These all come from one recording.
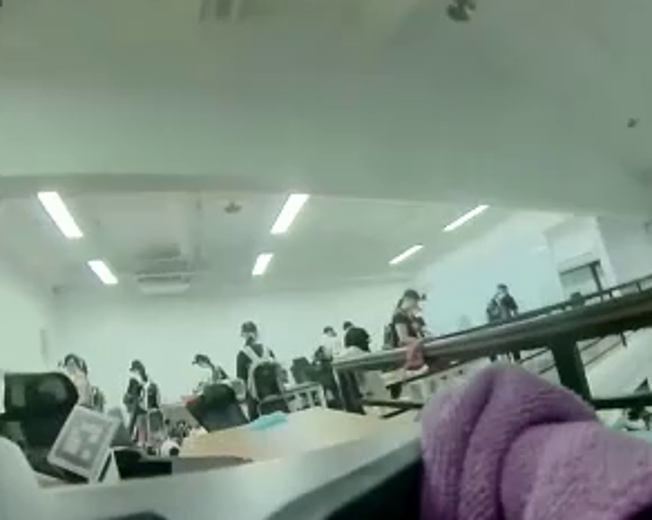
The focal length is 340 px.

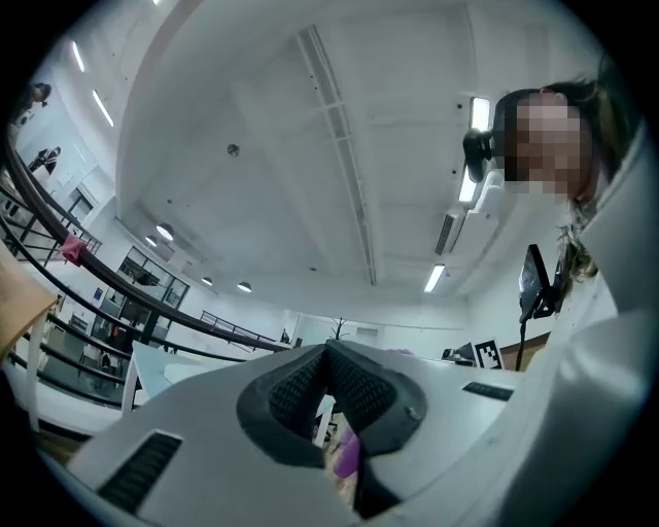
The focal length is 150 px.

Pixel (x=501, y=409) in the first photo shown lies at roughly 0.06 m from the camera.
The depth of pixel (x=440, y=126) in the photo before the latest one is 2.57 m.
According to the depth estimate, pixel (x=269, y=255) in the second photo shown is 4.32 m from the camera.
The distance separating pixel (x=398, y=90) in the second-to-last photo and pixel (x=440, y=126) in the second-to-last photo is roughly 0.46 m.
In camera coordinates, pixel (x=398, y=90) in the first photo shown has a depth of 2.45 m.
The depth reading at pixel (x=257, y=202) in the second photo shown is 2.90 m.
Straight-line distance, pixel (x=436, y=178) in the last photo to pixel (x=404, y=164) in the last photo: 0.55 m.
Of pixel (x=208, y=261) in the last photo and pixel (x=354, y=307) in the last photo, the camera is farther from pixel (x=208, y=261) in the last photo.
